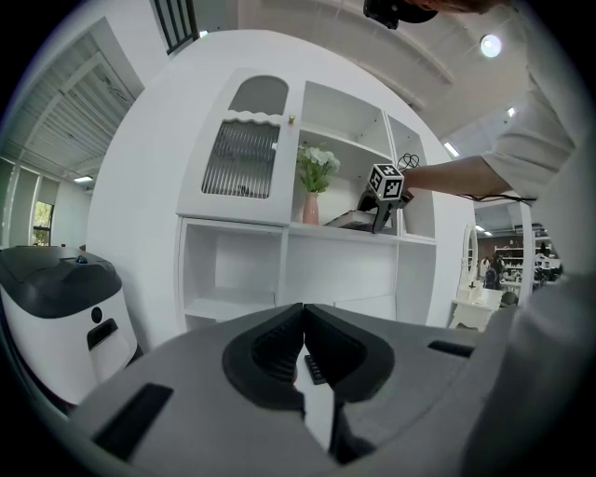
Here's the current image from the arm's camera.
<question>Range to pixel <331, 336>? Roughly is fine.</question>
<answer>7 cm</answer>
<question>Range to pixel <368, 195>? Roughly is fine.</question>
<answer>42 cm</answer>
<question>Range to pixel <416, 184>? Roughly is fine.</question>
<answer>34 cm</answer>
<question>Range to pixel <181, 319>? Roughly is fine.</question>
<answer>28 cm</answer>
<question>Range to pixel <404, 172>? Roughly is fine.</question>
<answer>35 cm</answer>
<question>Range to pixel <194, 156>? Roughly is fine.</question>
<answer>30 cm</answer>
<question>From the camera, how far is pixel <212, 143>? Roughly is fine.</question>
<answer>31 cm</answer>
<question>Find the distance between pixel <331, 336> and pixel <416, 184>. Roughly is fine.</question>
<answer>48 cm</answer>
